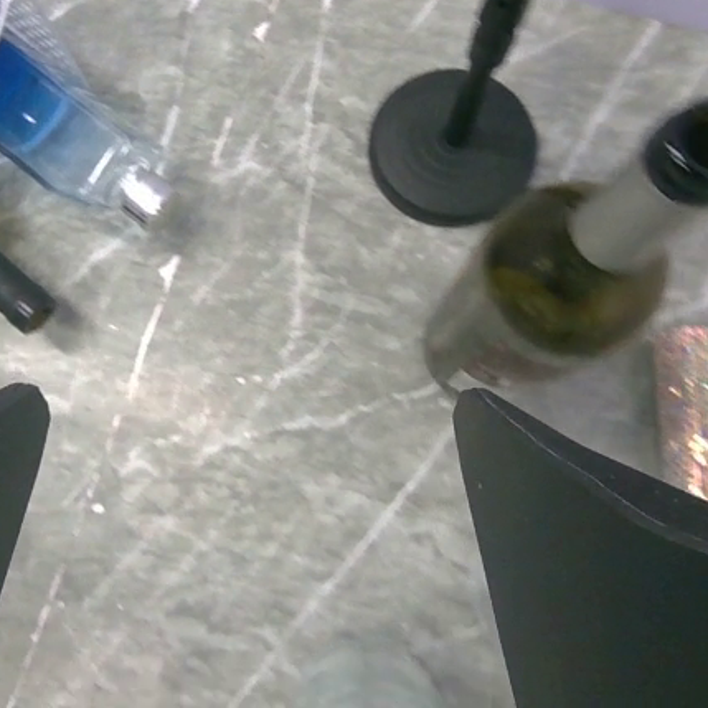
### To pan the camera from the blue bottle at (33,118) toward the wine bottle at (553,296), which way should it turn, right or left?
right

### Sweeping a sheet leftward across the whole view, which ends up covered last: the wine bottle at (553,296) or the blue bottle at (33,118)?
the blue bottle

